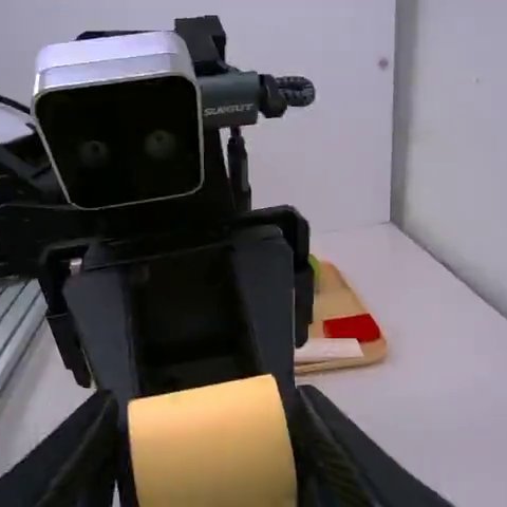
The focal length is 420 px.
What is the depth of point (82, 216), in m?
0.21
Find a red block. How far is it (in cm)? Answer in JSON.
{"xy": [362, 327], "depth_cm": 53.6}
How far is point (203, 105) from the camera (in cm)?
11.5
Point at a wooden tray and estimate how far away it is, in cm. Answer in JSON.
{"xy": [336, 300], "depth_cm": 63.3}
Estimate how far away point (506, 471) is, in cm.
36.3
